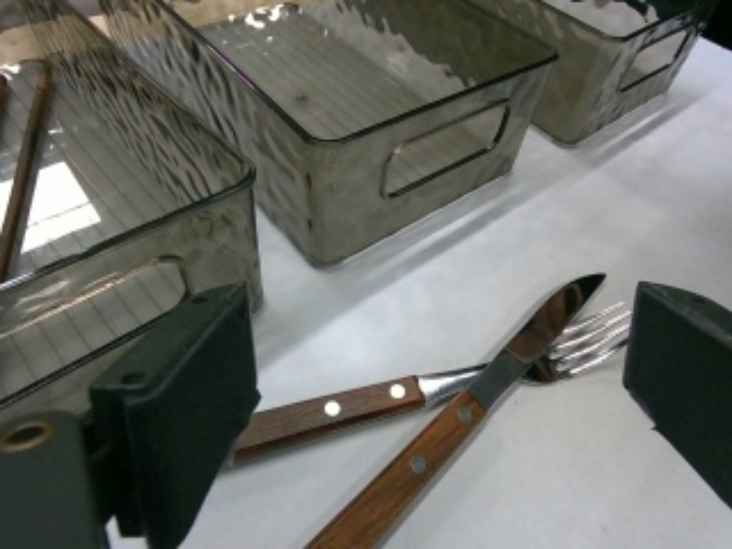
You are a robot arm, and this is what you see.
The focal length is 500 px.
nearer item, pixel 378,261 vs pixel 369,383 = Pixel 369,383
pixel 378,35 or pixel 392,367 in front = Pixel 392,367
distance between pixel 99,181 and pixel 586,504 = 10.9 inches
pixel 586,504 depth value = 7.2 inches
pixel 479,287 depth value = 9.7 inches
